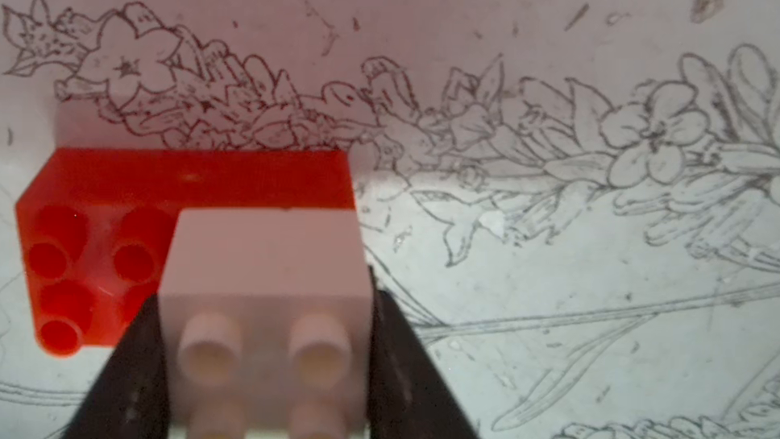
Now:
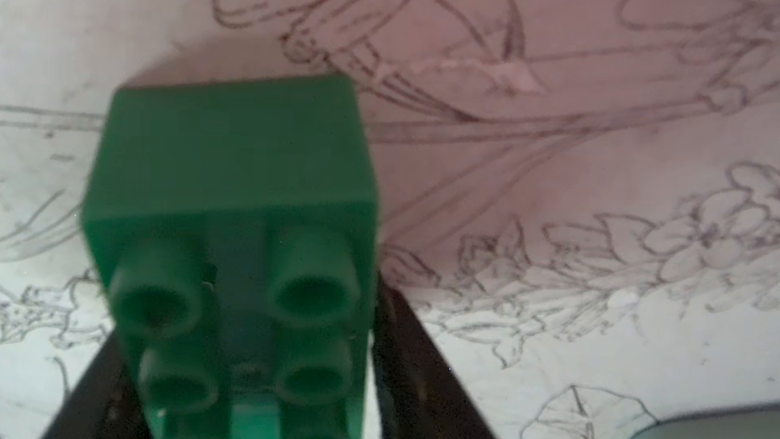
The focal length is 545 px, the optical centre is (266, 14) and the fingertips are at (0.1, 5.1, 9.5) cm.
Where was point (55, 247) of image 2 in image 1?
[543, 412]
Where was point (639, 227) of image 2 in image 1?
out of view
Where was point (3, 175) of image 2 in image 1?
[515, 363]
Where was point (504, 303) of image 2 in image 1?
out of view
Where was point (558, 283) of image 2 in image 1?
out of view
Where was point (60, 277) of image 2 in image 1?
[544, 436]
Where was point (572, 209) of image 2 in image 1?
out of view
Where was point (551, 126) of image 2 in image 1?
out of view
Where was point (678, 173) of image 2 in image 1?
out of view
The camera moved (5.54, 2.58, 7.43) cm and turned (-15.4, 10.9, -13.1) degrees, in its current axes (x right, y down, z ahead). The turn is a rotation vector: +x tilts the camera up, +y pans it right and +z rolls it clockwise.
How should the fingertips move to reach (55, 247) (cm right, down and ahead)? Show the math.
In image 1: (543, 412)
Lens distortion: small
With the camera's turn undone = (543, 412) rotated by (15.4, -10.9, 13.1) degrees = (332, 236)
Parallax in x = 332 - 55 = 277 px
Pixels from centre = 332 - 266 = 66 px
Depth = (focal length × move right - pixels from centre × move ahead) / parallax = (545 × 5.54 - 66 × 7.43) / 277 = (3019.3 - 490.38) / 277 = 2528.92 / 277 = 9.1 cm
Right of the camera ≈ -3.5 cm
Down from the camera ≈ 3.6 cm
Offset = (right, down, depth) - fingertips = (-3.5, 3.6, 9.1) - (0.1, 5.1, 9.5) = (-3.6, -1.5, -0.4) cm
If I closed now, would that point be between the fingertips? maybe
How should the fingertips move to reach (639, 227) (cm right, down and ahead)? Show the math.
In image 1: out of view, so can't triangulate
Depth by eye ≈ 9.0 cm
Right of the camera ≈ 6.1 cm
Down from the camera ≈ 3.3 cm
Offset = (right, down, depth) - fingertips = (6.1, 3.3, 9.0) - (0.1, 5.1, 9.5) = (6.0, -1.8, -0.5) cm
If I closed now, would that point be between the fingertips? no
